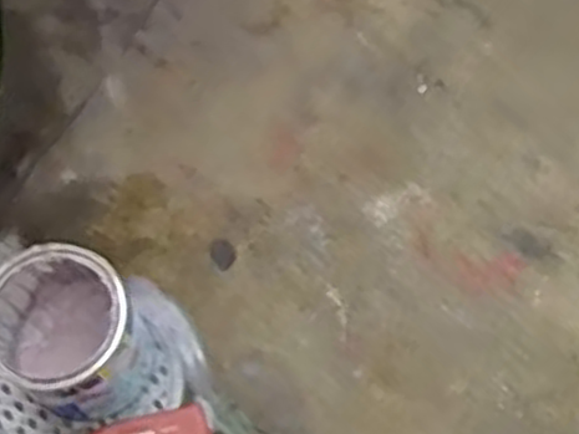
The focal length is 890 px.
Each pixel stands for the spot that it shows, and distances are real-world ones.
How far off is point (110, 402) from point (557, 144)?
3.385 feet

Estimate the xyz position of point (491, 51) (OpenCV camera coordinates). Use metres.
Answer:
(0.424, -0.348, 1.876)

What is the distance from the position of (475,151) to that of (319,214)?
13.23 inches

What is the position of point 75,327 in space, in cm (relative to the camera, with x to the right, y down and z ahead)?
(-27.9, 14.4, 116.0)

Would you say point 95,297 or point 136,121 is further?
point 136,121

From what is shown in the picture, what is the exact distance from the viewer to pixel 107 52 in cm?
195.4

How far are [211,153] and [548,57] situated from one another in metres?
0.718

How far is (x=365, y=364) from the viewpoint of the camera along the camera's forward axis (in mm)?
1657

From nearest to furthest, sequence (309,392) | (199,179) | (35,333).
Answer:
1. (35,333)
2. (309,392)
3. (199,179)

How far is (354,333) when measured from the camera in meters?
1.678

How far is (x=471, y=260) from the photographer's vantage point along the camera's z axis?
1706 millimetres

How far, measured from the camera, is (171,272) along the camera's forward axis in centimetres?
171.3

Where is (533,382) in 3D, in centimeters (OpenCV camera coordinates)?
(44.9, 30.5, 163.1)

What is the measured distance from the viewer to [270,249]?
173.2 centimetres

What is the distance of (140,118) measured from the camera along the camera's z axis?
1865 millimetres

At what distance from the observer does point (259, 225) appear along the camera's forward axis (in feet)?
5.763

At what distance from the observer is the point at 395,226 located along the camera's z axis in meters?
1.739

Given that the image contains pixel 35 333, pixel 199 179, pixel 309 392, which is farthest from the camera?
pixel 199 179

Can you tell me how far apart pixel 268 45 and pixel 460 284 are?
671 millimetres

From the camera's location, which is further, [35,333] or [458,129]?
[458,129]

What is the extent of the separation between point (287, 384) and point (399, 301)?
10.53 inches

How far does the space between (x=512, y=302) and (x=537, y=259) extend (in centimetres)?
9.9
